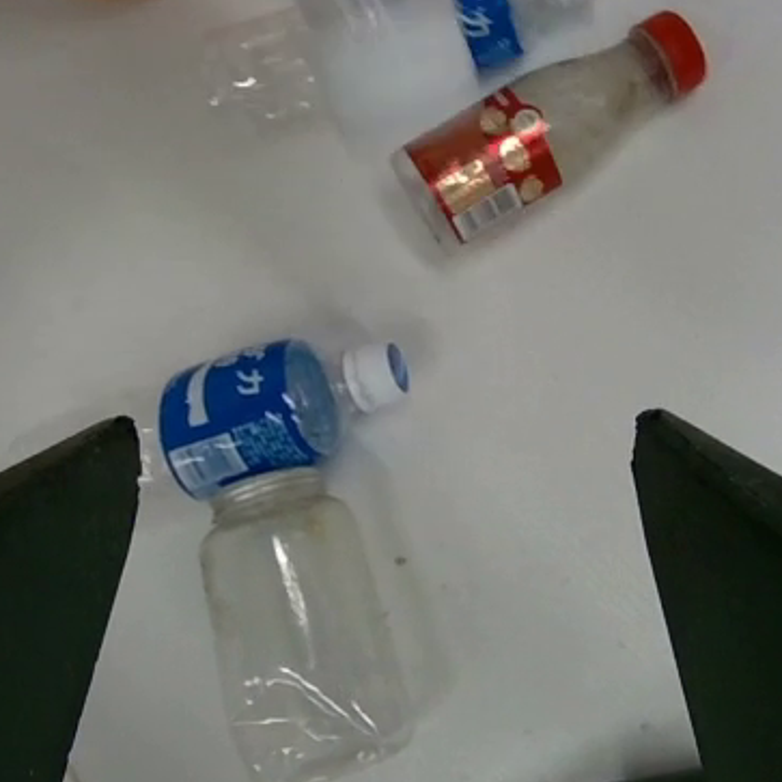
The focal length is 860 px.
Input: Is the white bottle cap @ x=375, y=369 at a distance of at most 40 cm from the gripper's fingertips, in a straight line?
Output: yep
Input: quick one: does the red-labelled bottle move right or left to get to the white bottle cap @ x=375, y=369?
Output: left
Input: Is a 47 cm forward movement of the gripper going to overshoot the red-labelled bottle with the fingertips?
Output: yep
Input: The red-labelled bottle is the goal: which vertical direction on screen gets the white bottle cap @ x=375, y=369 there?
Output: up
